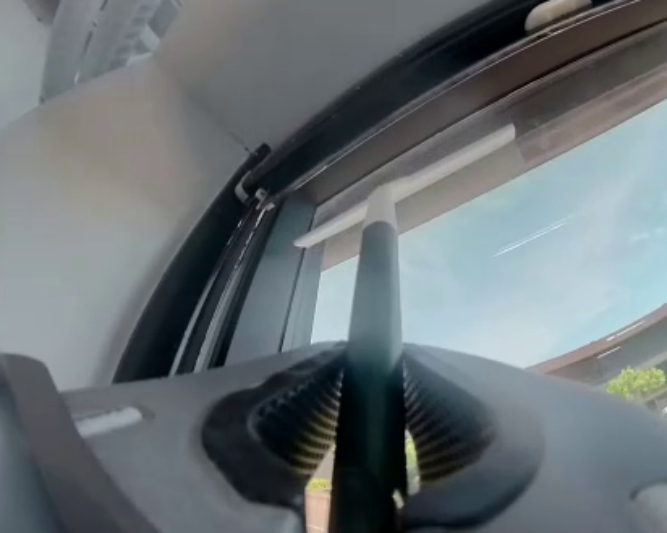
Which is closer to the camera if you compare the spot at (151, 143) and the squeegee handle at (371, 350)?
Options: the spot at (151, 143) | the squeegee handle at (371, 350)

the squeegee handle at (371, 350)

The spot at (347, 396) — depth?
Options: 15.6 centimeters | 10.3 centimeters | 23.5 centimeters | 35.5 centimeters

10.3 centimeters

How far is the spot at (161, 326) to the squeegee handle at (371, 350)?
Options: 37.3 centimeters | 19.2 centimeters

19.2 centimeters

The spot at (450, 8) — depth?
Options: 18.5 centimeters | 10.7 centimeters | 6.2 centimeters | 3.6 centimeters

18.5 centimeters

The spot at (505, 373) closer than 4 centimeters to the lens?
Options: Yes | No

No

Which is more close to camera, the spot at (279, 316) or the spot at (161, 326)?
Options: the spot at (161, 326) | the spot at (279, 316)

the spot at (161, 326)

